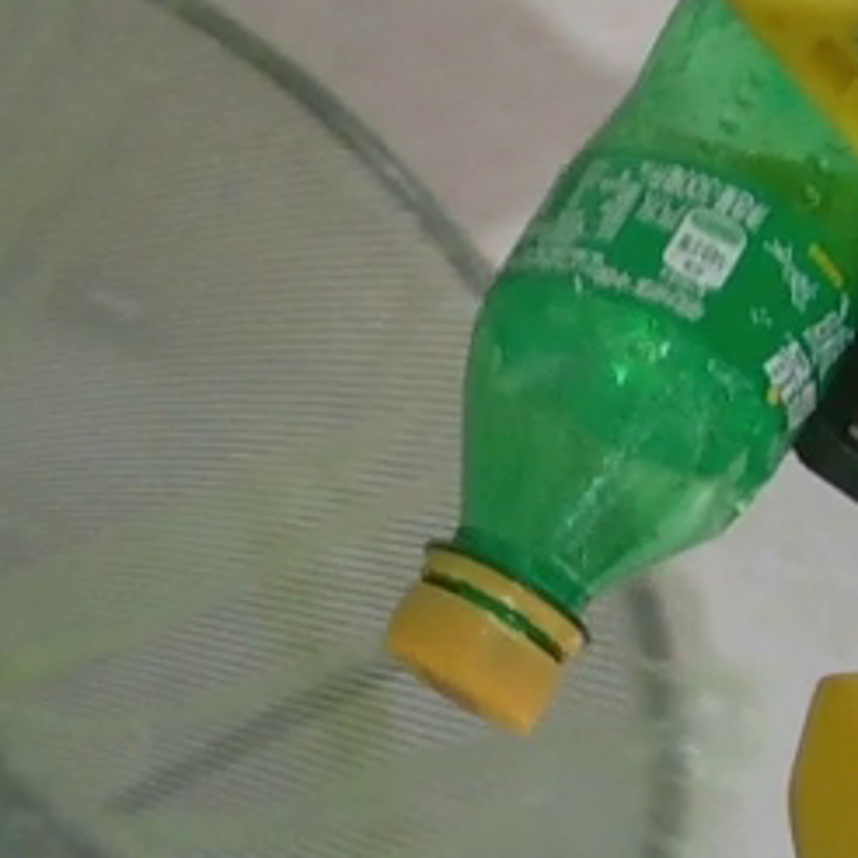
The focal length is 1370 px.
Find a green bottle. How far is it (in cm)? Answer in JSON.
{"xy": [671, 315], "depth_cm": 22.8}
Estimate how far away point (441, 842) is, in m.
0.330
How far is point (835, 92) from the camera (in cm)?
22.8
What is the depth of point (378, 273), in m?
0.405
